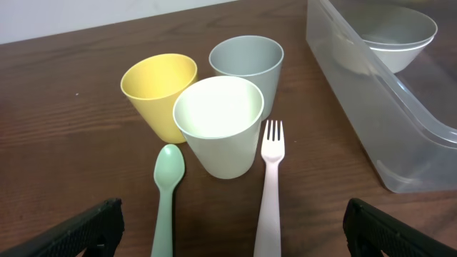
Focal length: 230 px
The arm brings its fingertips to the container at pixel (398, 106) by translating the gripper 12.2 cm right, 1.4 cm up and 8.6 cm forward.
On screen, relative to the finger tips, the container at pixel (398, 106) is higher.
